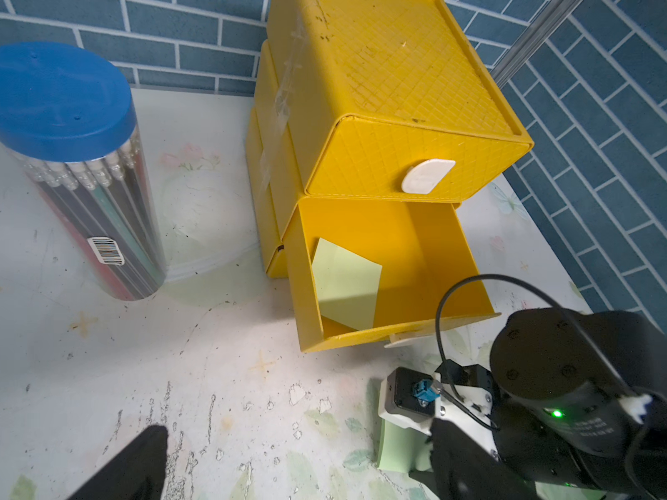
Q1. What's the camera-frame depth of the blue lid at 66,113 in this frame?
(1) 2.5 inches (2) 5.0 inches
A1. (2) 5.0 inches

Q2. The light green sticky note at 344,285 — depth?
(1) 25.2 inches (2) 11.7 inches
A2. (2) 11.7 inches

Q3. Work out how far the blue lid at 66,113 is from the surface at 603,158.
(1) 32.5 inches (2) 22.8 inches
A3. (1) 32.5 inches

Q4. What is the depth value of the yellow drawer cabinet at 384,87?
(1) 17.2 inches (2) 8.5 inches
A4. (2) 8.5 inches

